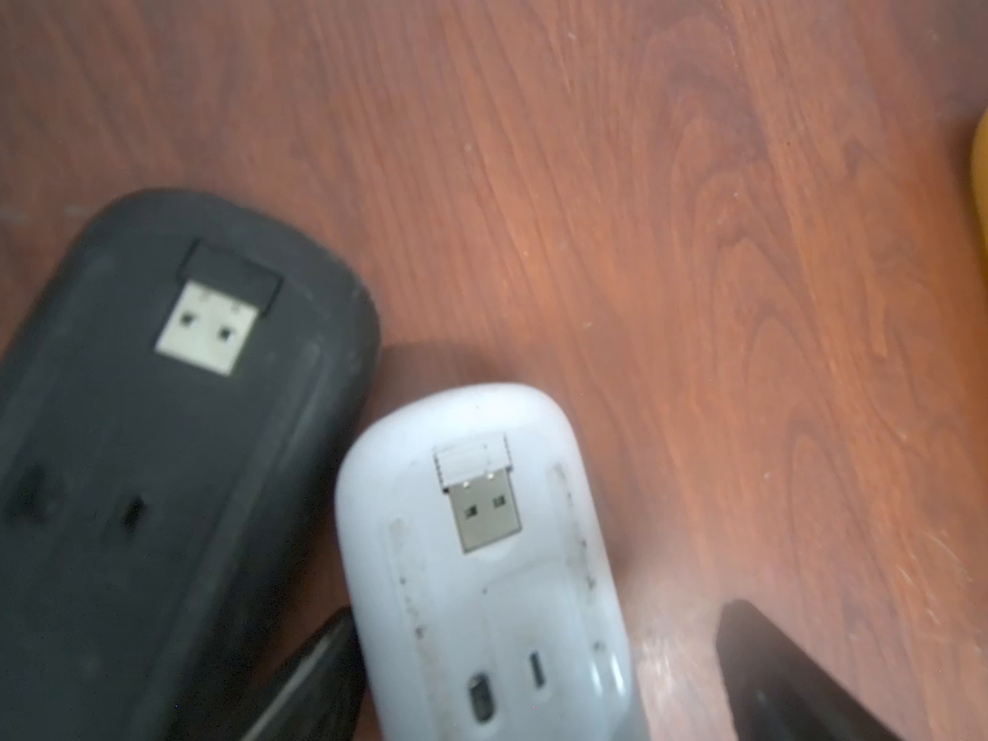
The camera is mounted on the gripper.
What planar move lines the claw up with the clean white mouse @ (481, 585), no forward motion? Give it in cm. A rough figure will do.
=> Move 1 cm left and 2 cm up to align with the clean white mouse @ (481, 585).
